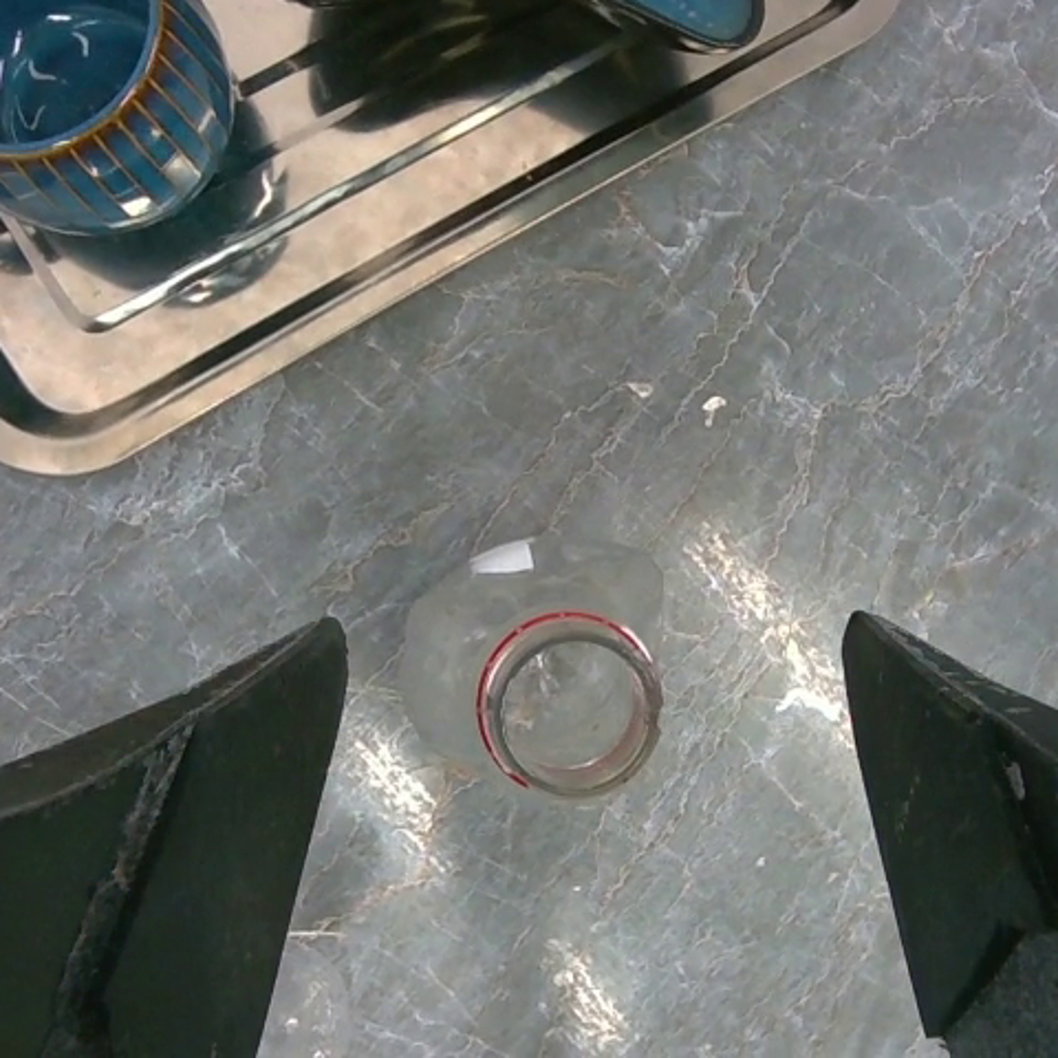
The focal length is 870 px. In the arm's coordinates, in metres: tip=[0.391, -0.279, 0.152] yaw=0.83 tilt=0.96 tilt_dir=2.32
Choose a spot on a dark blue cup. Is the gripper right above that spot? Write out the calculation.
Dark blue cup: at (62, 89)
Spot straight below the gripper: (593, 639)
Gap right in the image: about -0.141 m
Gap up in the image: about 0.151 m
Image right, in the arm's axes = (cos(yaw), sin(yaw)) = (cos(0.83), sin(0.83)) = (0.675, 0.738)
Image up, in the arm's axes = (-sin(yaw), cos(yaw)) = (-0.738, 0.675)
Move = gap right * image right + gap up * image up = -0.141 * (0.675, 0.738) + 0.151 * (-0.738, 0.675) = (-0.207, -0.002) m
Goal = tip + move = (0.391, -0.279) + (-0.207, -0.002) = (0.184, -0.281) m
Length of the move = sqrt((-0.207)^2 + (-0.002)^2) = 0.207 m
Lined up (within 0.02 m)? 0.207 >= 0.02, so no
